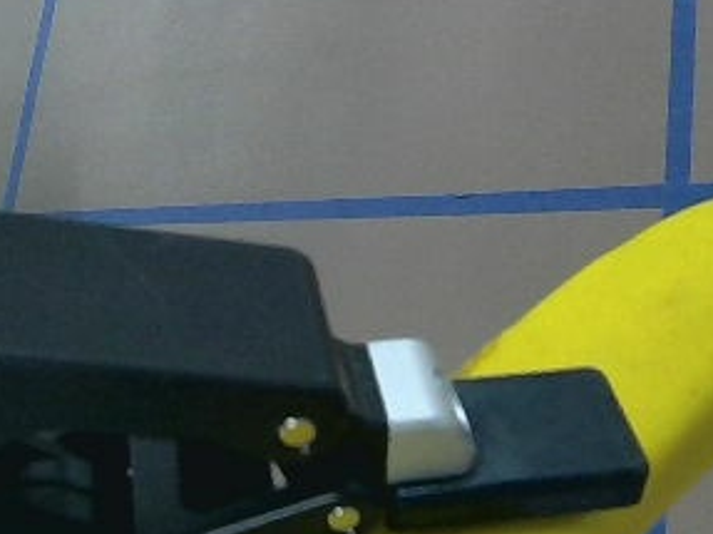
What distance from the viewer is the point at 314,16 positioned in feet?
1.968

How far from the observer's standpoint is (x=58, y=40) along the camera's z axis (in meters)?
0.703

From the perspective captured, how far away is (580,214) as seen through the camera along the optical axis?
19.54 inches

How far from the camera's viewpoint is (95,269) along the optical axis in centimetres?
14.3

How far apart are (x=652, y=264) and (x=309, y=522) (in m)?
0.087

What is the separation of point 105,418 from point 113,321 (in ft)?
0.039

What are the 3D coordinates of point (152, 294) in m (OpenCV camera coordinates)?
(-0.026, 0.003, 0.143)

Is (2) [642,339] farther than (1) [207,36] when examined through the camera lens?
No

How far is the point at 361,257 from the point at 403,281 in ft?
0.089

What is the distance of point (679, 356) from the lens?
19.5 centimetres

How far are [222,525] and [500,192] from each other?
378 mm

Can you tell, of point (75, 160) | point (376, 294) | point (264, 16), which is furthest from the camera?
point (75, 160)

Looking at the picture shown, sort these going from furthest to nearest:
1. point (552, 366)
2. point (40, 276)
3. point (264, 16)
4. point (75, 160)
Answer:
point (75, 160)
point (264, 16)
point (552, 366)
point (40, 276)

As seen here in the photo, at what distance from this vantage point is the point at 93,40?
686 mm

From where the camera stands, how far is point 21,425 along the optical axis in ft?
0.452

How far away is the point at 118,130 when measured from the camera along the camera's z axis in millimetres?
655

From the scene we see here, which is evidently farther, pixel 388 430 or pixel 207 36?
pixel 207 36

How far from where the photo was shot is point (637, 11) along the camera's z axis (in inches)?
19.92

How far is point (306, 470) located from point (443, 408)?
0.065 feet

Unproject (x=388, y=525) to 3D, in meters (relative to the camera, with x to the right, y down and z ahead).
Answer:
(0.004, 0.036, 0.162)

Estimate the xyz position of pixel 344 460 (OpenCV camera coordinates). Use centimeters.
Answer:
(-0.2, 2.5, 15.1)

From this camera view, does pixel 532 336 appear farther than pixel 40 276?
Yes

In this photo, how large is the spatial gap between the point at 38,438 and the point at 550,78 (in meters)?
0.402
